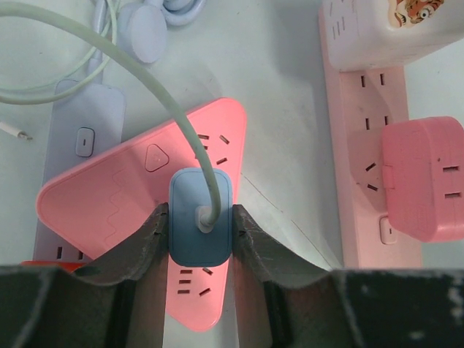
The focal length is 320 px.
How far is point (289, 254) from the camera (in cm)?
8.8
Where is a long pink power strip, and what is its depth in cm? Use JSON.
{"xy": [100, 198], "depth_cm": 17.5}
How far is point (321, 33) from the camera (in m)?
0.226
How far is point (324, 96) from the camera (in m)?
0.231
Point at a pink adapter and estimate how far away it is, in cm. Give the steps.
Location: (427, 183)
Edge pixels: (422, 119), (431, 241)
Size in pixels = √((431 - 422)² + (241 - 119)²) = 122 px
Physical size ≈ 6.1 cm
Depth = focal length · physical size / size in pixels = 320 · 6.1 / 122 = 16.0 cm
